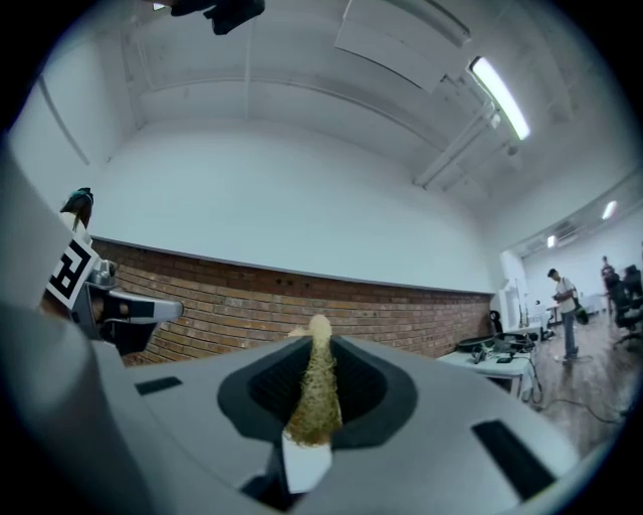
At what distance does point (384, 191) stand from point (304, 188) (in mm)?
824

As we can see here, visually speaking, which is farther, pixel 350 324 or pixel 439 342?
pixel 439 342

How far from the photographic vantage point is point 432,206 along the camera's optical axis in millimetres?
1642

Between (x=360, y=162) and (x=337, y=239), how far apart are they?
1047 millimetres

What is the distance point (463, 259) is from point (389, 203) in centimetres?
129.2

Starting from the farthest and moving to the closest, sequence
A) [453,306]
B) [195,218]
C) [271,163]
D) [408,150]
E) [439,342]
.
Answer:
[408,150], [453,306], [439,342], [271,163], [195,218]

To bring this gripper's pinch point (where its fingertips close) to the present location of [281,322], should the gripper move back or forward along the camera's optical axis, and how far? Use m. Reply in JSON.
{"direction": "forward", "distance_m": 0.786}

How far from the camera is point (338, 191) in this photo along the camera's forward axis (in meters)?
1.198

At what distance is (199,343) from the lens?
69.7 cm

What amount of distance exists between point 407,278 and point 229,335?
132.1 centimetres

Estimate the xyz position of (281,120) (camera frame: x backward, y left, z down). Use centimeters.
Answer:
(-132.1, 45.5, -157.1)

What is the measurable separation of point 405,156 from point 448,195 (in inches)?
43.06

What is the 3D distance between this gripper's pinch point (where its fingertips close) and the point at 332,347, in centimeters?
1.8

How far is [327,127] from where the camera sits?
140.4 cm

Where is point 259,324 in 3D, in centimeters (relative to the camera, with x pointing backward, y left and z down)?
(-85.0, 38.2, 39.2)

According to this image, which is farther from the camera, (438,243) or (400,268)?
(438,243)

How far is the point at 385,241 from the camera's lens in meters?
1.172

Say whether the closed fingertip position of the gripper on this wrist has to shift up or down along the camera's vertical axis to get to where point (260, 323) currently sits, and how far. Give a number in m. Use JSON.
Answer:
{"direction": "down", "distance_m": 0.334}

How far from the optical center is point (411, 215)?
1413mm

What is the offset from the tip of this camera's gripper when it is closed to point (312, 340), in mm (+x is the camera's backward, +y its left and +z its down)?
(-2, 0, 8)

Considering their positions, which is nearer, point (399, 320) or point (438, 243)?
point (399, 320)

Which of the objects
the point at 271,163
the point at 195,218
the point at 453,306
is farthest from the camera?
the point at 453,306

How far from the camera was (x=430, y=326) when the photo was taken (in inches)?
48.10

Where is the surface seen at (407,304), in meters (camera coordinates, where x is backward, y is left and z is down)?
(-1.217, -0.752, 0.391)

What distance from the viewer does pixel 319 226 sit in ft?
3.398

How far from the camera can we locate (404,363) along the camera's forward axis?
2.44 inches

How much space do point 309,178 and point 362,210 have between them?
50.7 cm
